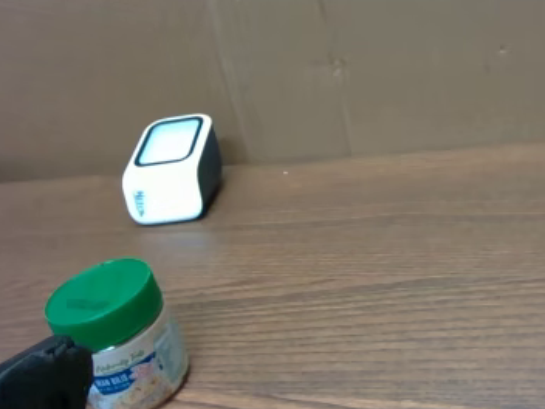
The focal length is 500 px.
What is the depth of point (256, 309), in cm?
40.7
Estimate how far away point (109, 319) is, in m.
0.294
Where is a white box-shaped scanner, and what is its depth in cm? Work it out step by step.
Position in the image: (171, 180)
Edge pixels: (124, 174), (219, 164)
Span in pixels = sqrt((219 - 124)^2 + (174 - 164)^2) = 96 px
Real span ≈ 10.8 cm
Depth = focal length * real span / span in pixels = 500 * 10.8 / 96 = 56.2 cm
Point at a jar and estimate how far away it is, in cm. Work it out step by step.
Position in the image: (106, 307)
Edge pixels: (87, 272), (154, 406)
Span in pixels = sqrt((154 - 87)^2 + (406 - 272)^2) = 150 px
Real span ≈ 9.8 cm
Depth = focal length * real span / span in pixels = 500 * 9.8 / 150 = 32.7 cm
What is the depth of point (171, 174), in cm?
55.0
